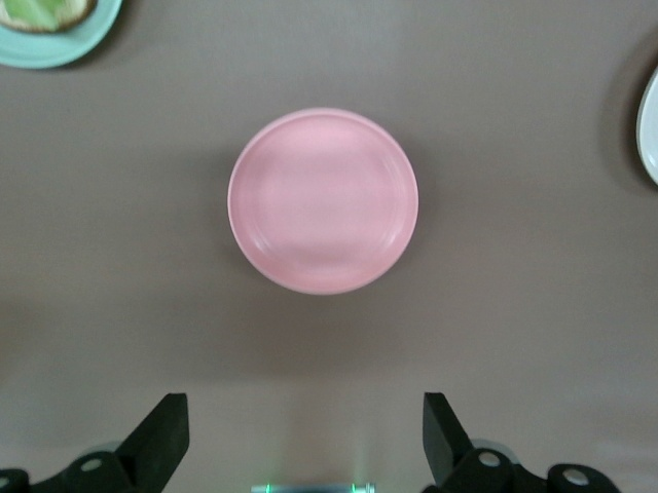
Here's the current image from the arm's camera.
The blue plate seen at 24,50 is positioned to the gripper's left.
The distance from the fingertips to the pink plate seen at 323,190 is 29.3 cm.
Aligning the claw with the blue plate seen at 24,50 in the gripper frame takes 26.5 cm left and 22.4 cm up.
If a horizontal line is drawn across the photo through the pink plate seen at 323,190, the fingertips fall below it.
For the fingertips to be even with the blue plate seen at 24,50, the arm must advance 21.0 cm.
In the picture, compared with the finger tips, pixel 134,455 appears lower.
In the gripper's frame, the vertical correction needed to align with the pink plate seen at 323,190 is 10.3 cm up.
